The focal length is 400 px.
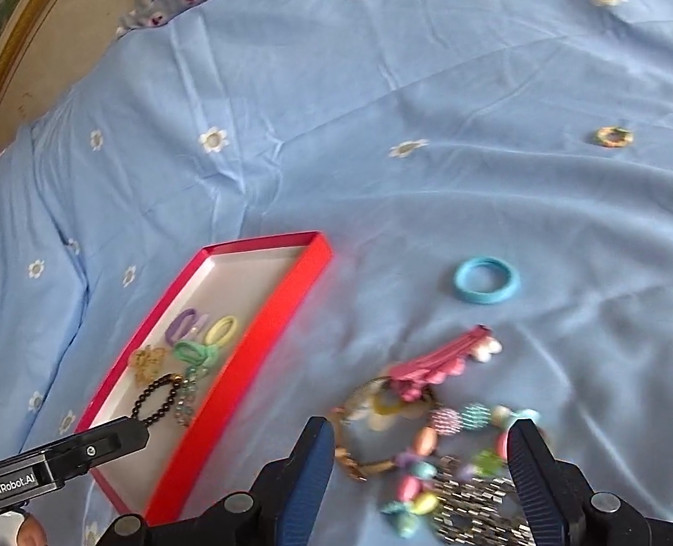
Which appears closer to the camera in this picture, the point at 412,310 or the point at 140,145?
the point at 412,310

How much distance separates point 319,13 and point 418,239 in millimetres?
432

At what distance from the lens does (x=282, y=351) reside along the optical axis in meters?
0.299

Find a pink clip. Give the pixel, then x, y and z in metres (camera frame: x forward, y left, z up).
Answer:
(447, 360), at (0.196, -0.057, -0.045)

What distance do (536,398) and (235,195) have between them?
54.4 centimetres

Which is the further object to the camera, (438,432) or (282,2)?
(282,2)

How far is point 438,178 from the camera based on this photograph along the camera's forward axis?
0.346 metres

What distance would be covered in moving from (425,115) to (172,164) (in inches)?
17.08

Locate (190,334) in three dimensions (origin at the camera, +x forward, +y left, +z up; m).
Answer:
(0.385, 0.150, -0.058)

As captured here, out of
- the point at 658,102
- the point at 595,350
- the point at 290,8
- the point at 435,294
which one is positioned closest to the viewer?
the point at 595,350

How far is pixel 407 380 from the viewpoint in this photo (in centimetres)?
19.9

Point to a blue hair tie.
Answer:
(486, 280)

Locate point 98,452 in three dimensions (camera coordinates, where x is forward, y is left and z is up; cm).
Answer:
(17.5, 13.7, -9.0)

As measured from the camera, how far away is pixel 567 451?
13.1 centimetres

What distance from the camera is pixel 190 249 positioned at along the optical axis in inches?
24.70

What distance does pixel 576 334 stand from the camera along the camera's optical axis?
0.171m

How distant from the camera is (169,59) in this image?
1.918 feet

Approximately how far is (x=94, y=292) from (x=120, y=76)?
1.562 ft

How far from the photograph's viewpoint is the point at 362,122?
1.668 feet
